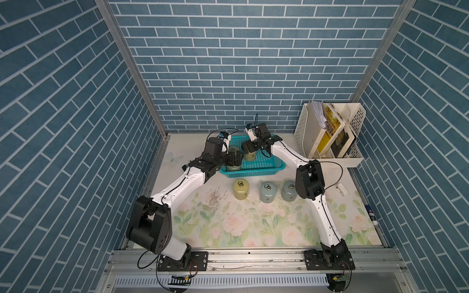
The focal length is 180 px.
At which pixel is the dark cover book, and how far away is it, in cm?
(339, 146), 102.3 cm
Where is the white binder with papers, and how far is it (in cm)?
(316, 117), 88.7 cm
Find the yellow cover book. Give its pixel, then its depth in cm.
(335, 123), 94.2 cm
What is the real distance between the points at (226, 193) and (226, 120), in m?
0.495
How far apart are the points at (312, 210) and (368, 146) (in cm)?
56.7
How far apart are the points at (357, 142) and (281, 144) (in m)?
0.590
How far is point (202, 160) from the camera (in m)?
0.676
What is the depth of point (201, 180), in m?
0.592
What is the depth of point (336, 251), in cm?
65.0
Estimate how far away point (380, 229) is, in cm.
88.3
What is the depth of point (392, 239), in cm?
81.3
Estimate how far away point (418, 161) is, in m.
0.687
